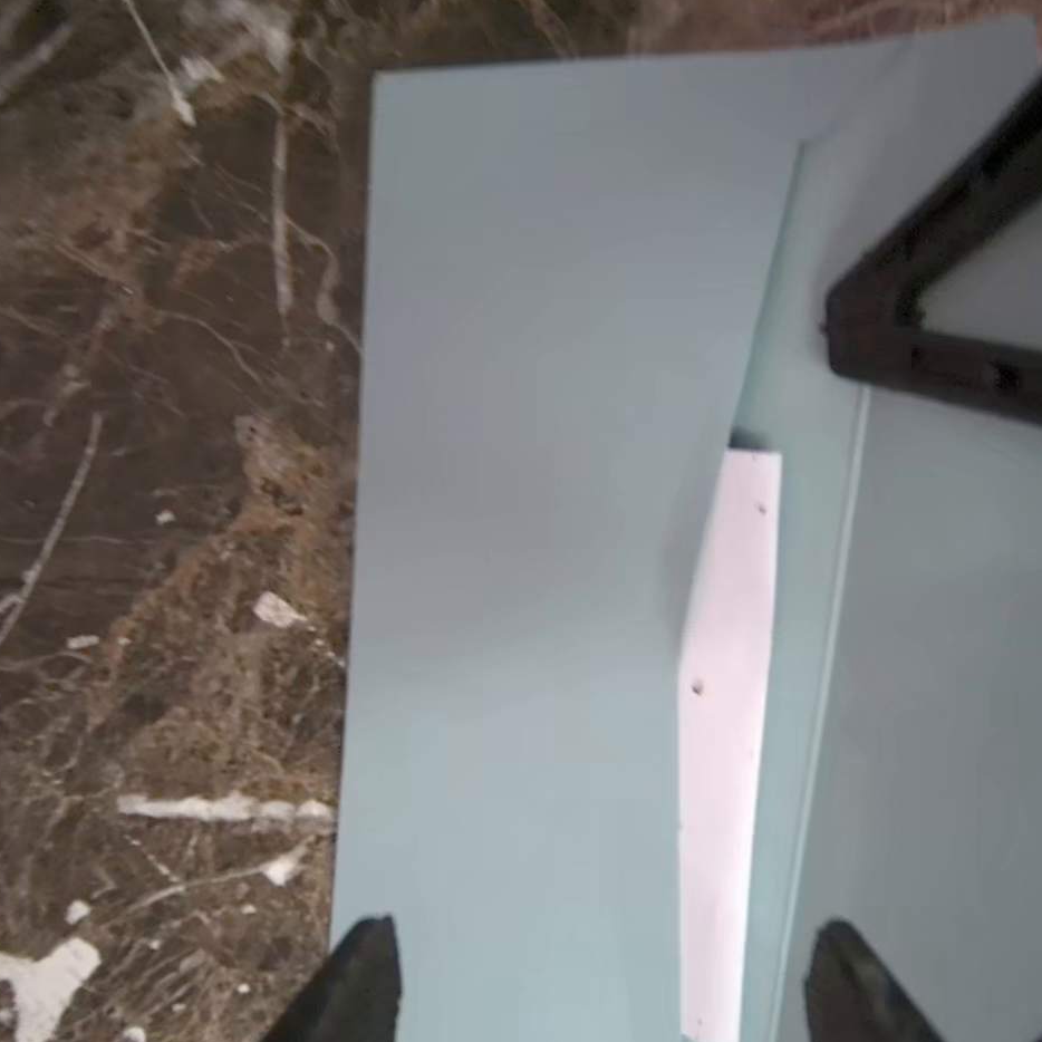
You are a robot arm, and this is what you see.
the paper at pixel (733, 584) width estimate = 0.016 m
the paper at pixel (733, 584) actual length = 0.115 m
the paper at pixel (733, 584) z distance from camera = 0.144 m
